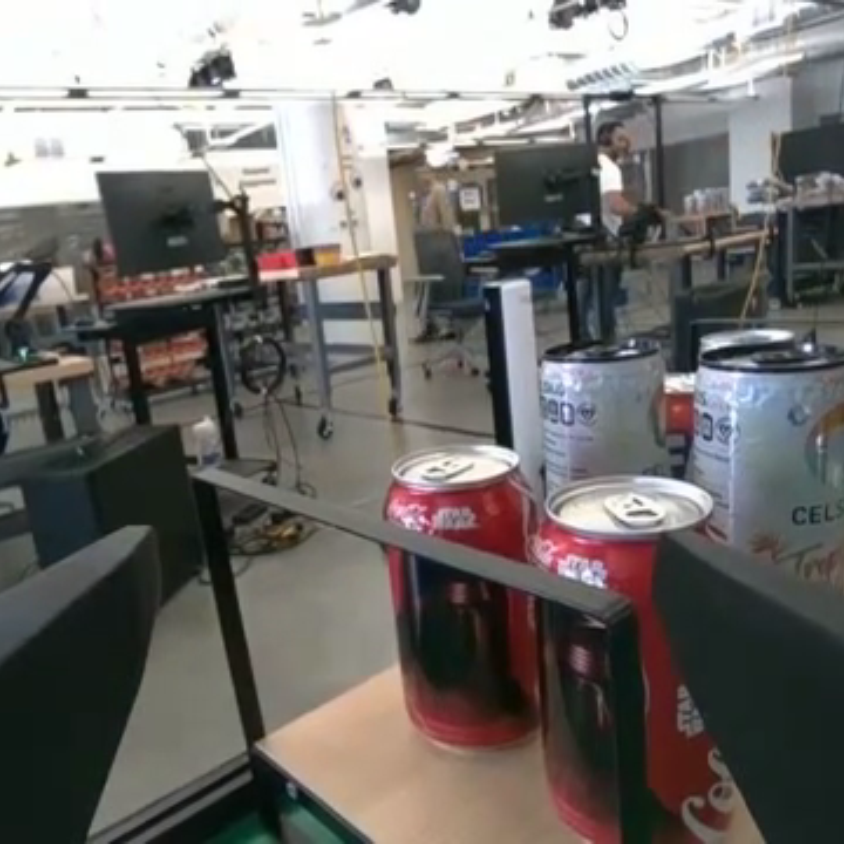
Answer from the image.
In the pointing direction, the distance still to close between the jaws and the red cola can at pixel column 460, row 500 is 17.6 centimeters.
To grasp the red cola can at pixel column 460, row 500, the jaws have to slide right.
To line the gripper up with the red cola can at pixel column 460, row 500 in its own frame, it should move 3.7 centimeters right and 7.3 centimeters down.
